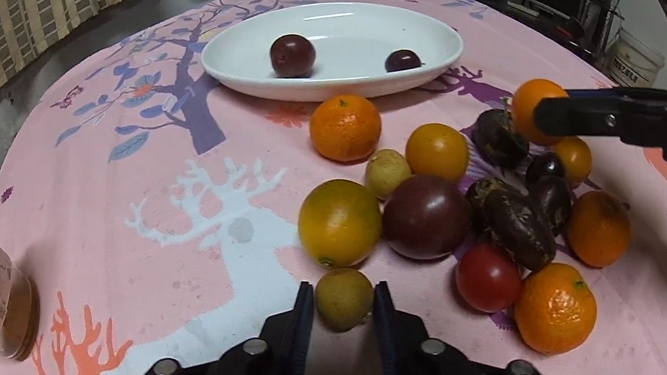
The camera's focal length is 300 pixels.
Suppose someone stood far beyond both objects, looking straight back toward the camera. Which would be nearer to them, the yellowish fruit @ [339, 218] or the dark plum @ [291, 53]? the dark plum
If y coordinates were measured upward from the bottom edge of the photo, which of the yellowish fruit @ [339, 218] or the dark plum would have the smaller y? the yellowish fruit
Should the photographer's focus distance for the dark plum be set nearer or farther compared with that for the yellowish fruit @ [339, 218]? farther
